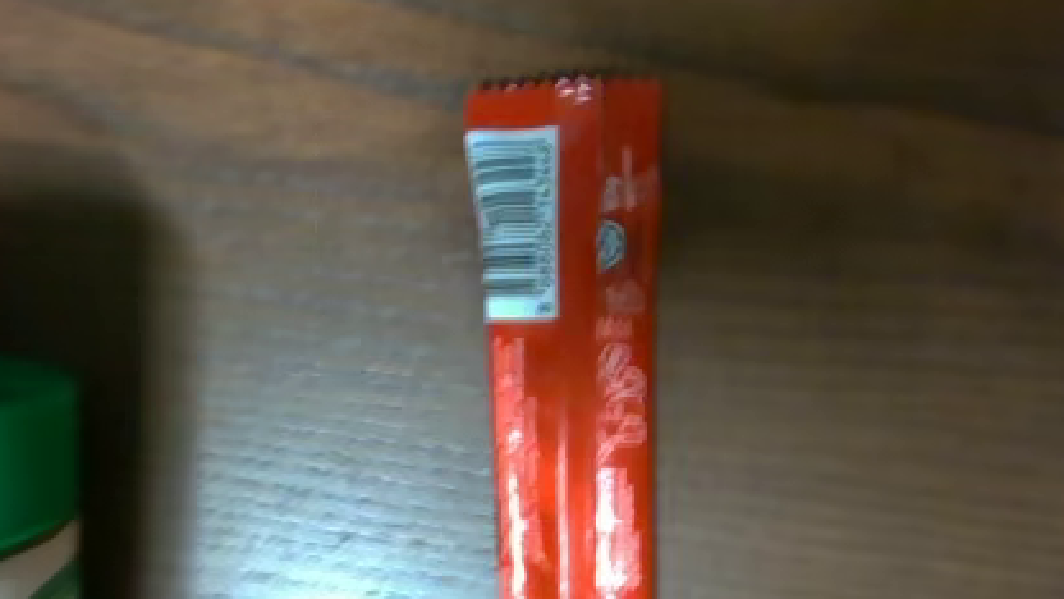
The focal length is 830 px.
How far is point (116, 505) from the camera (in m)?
0.17
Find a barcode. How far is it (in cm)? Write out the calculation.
Pixel: (507, 152)
Edges: (511, 131), (511, 318)
Span in the image = 318 - 131 = 187 px
Physical span ~ 3.2 cm
Distance = focal length * physical span / span in the image = 830 * 3.2 / 187 = 14.2 cm
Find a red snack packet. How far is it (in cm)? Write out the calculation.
Pixel: (563, 129)
Edges: (497, 472), (650, 472)
Span in the image = 650 - 497 = 153 px
Physical span ~ 2.8 cm
Distance = focal length * physical span / span in the image = 830 * 2.8 / 153 = 15.2 cm
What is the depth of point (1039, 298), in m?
0.14
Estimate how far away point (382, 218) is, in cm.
15.4
